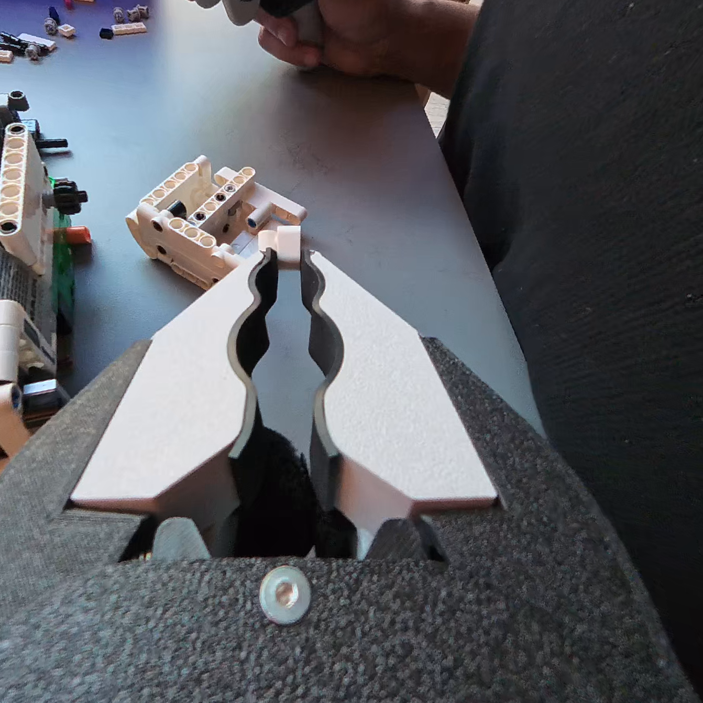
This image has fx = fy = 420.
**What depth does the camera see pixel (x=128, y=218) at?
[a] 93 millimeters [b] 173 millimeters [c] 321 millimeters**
[b] 173 millimeters

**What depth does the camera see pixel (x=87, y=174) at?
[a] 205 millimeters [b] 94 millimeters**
[a] 205 millimeters

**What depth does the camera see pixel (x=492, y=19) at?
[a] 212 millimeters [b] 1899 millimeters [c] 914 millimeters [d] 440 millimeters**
[a] 212 millimeters

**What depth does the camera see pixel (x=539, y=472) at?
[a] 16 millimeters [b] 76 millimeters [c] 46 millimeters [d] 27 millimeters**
[b] 76 millimeters

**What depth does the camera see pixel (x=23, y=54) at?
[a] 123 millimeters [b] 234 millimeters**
[b] 234 millimeters

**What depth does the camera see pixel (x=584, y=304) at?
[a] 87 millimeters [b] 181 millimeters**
[b] 181 millimeters

